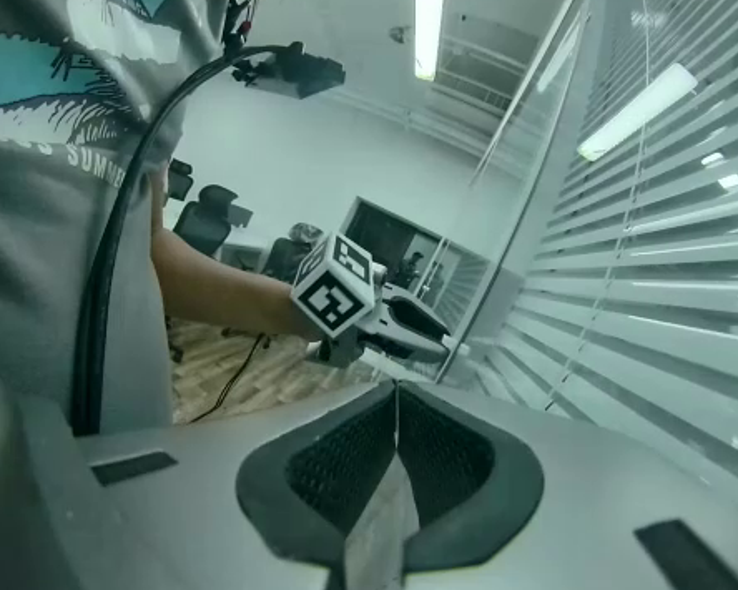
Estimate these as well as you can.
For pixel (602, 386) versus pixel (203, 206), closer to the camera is pixel (602, 386).
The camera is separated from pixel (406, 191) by 3.12 m.
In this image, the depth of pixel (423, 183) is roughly 3.07 m.
